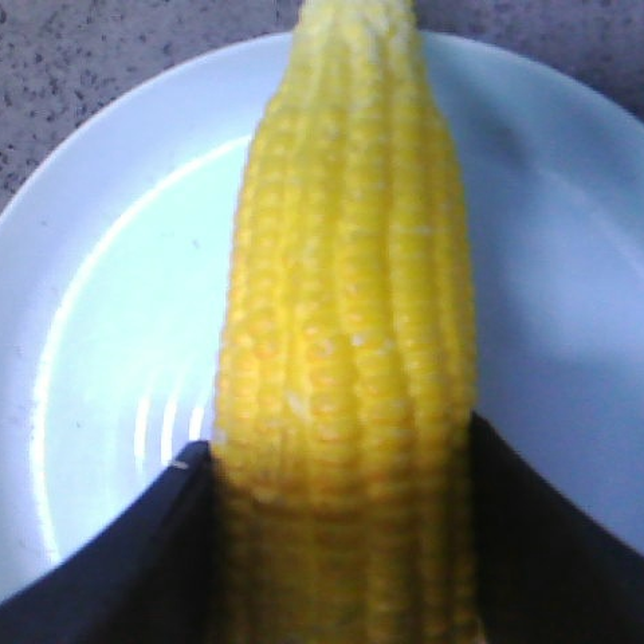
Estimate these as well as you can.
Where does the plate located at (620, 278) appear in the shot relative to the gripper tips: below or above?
In the shot, the plate located at (620, 278) is above the gripper tips.
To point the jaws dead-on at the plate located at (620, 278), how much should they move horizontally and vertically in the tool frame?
Shift 5.7cm right and 2.8cm up.
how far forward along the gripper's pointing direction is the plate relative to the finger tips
3.4cm.
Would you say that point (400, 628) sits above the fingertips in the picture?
No.
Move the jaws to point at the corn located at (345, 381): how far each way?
Slide 0.1cm left and 2.6cm up.
